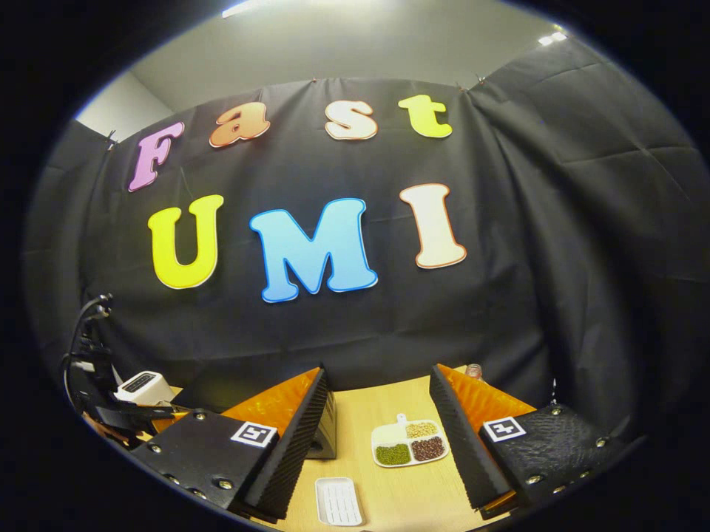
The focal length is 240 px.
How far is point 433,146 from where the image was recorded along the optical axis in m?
0.72

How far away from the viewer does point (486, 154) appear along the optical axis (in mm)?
728

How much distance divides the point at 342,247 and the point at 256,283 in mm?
273

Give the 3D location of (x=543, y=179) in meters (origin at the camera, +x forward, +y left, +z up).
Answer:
(0.547, -0.611, 0.332)

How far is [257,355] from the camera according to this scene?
616 mm

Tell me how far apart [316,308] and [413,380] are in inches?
14.58

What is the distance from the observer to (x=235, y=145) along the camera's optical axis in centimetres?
63.7

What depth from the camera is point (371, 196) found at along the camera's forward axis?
2.247 ft

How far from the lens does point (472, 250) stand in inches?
27.00

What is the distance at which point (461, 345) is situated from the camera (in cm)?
65.0

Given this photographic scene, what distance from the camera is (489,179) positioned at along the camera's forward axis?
2.352 ft

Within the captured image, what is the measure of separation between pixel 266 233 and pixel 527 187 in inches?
34.38

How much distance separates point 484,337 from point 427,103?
1.07 m

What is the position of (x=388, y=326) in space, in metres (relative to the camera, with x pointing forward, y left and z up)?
(0.649, -0.095, -0.197)

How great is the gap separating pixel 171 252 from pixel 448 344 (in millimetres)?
955

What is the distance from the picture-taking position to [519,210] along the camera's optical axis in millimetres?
664

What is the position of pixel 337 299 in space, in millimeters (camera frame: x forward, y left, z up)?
(650, 49, -106)

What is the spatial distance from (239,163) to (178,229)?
31.4cm
